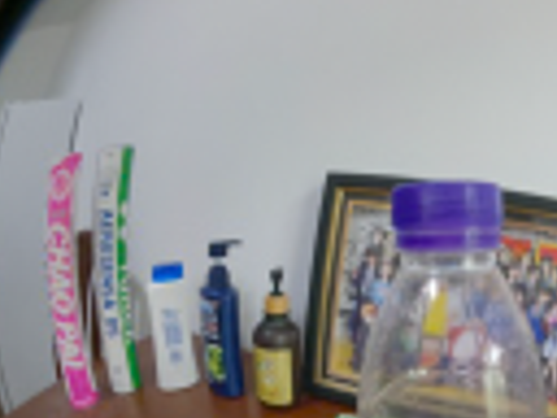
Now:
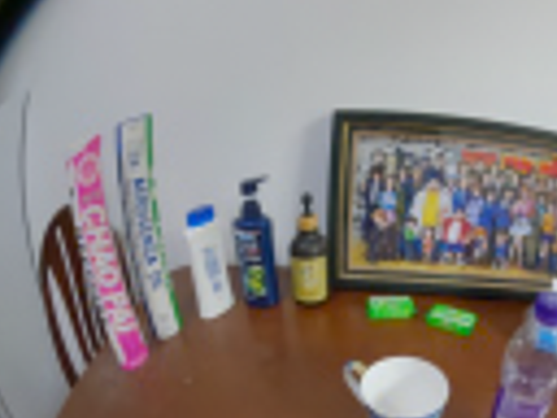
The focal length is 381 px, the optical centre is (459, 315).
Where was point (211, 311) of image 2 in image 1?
[167, 381]
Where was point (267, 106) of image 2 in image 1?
[271, 167]
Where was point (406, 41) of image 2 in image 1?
[424, 95]
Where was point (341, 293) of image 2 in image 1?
[316, 403]
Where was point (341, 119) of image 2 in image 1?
[334, 184]
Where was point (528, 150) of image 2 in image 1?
out of view
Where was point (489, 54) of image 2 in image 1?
[524, 111]
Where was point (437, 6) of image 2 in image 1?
[461, 54]
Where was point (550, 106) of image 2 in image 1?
out of view
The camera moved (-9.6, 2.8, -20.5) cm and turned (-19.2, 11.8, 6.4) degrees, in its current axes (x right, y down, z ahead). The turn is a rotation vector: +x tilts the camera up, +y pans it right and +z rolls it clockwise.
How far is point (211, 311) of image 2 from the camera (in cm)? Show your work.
Same point in image 1: (167, 381)
Lens distortion: too large to triangulate
Depth by eye ≈ 58.9 cm
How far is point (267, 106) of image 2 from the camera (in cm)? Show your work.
Same point in image 1: (271, 167)
Lens distortion: too large to triangulate
Depth by eye ≈ 59.0 cm
